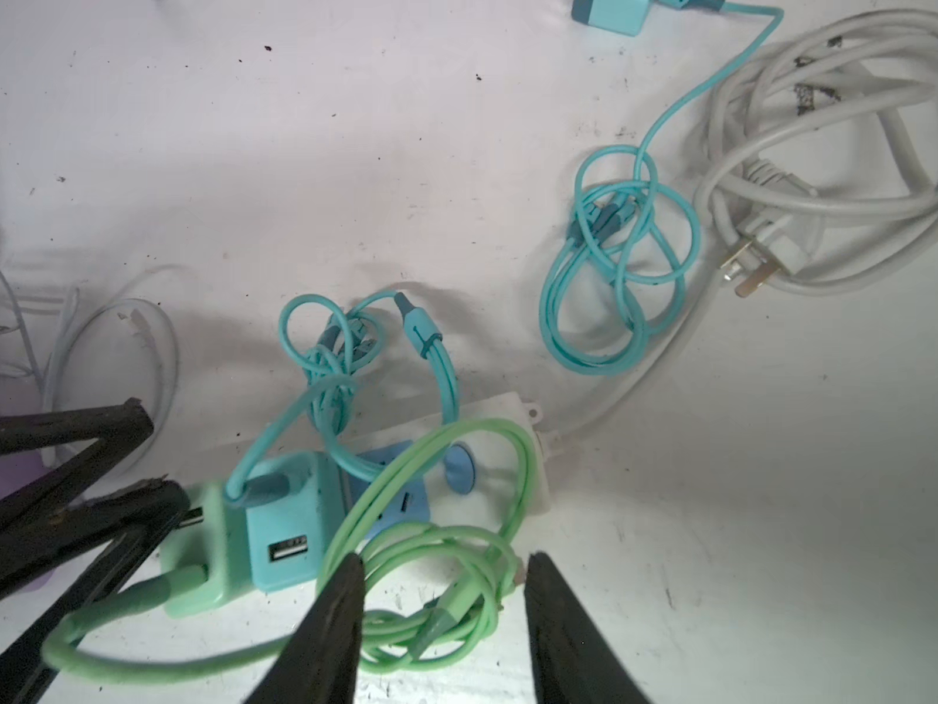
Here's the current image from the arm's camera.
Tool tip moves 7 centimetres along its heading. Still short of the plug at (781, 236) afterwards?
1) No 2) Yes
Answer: 2
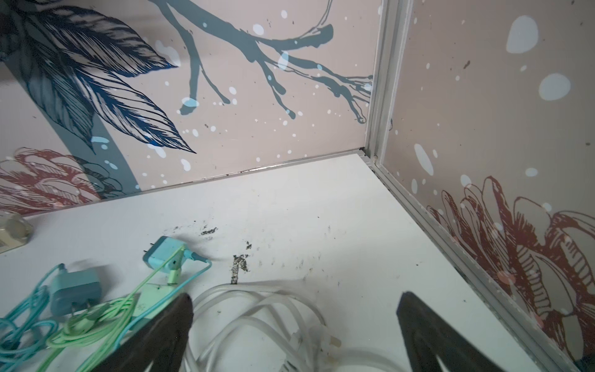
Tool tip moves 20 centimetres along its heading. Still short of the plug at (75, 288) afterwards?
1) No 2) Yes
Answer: 1
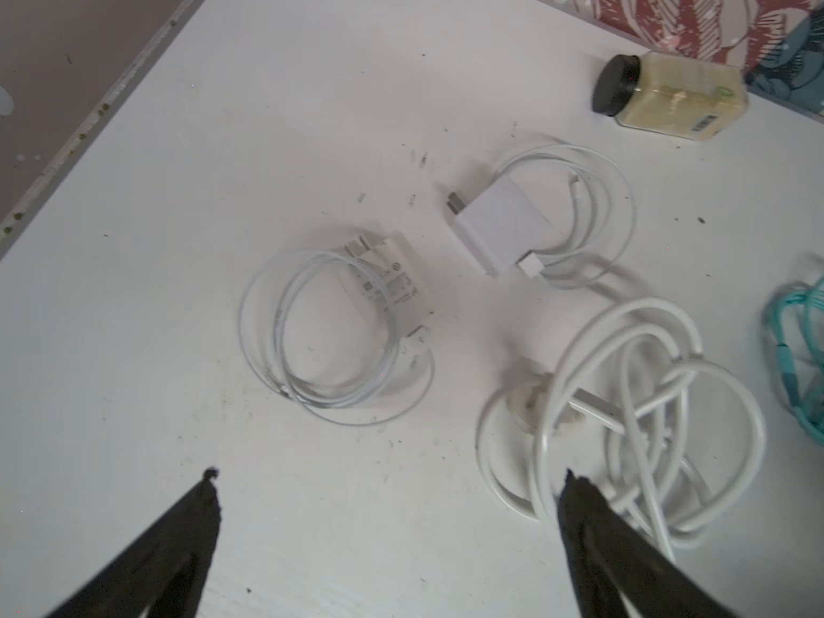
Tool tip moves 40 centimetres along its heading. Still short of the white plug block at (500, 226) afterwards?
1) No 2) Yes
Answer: 1
